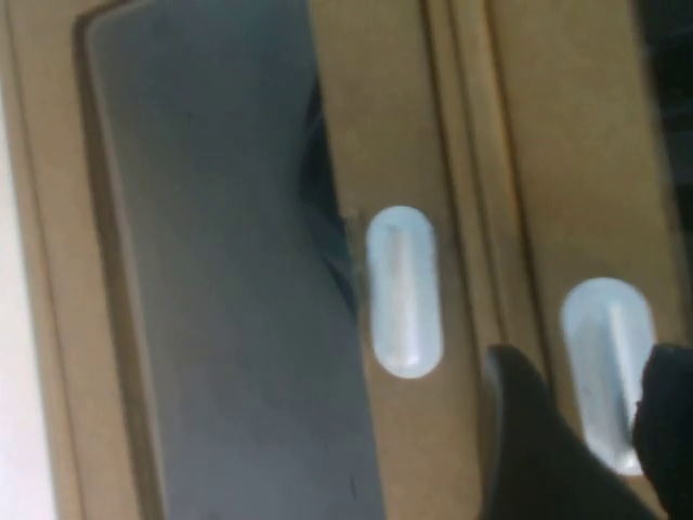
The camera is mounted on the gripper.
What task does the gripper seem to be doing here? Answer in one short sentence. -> It seems to be gripping or reaching for something on a brown panel, perhaps to open it.
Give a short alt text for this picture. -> Black gripper fingers by brown panels with pale fittings
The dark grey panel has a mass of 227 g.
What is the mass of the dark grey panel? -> 227 g
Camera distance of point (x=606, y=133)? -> 5.2 in
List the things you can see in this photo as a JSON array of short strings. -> ["brown panels", "dark grey panel", "two pale rounded handle-like pieces", "black gripper fingers", "white surface at the left edge"]
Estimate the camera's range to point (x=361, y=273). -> 6.0 in
